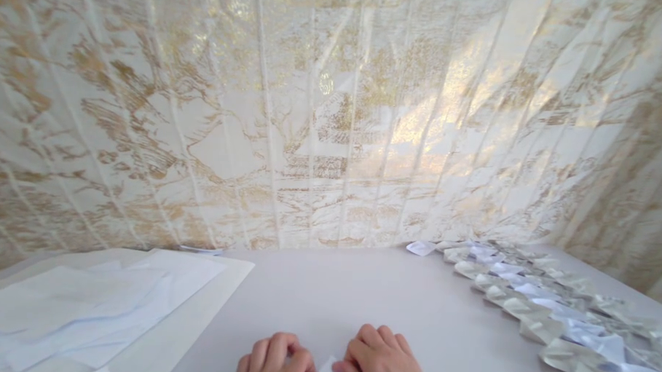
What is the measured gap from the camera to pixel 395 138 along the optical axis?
383 millimetres

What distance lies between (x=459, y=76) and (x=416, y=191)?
0.276 meters

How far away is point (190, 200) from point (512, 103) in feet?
2.046

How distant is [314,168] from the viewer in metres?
0.410

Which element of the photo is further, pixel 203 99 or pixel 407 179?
pixel 407 179

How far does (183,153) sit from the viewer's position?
393 mm

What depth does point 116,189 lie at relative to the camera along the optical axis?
42.9 centimetres

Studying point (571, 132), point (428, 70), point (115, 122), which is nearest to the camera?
point (428, 70)

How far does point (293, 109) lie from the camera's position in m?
0.354

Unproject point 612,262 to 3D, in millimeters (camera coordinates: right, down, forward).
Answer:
(864, 310, 628)

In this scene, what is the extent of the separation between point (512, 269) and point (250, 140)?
0.646 metres

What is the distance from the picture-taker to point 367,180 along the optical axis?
0.433 meters

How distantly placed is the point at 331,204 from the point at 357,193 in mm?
60

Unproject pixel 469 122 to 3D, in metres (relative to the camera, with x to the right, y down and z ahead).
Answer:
(0.250, -0.152, 0.384)

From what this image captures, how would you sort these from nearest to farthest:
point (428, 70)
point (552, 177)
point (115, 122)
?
point (428, 70) → point (115, 122) → point (552, 177)

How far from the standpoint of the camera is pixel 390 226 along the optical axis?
52.0 cm

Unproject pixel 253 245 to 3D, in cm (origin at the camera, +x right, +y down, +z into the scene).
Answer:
(-16.9, 17.6, 53.5)

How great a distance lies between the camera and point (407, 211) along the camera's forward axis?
50.1cm

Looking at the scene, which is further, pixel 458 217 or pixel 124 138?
pixel 458 217

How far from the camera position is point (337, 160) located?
0.401 m

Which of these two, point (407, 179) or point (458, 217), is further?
point (458, 217)

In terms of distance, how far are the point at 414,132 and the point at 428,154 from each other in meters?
0.068

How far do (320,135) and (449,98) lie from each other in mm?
224
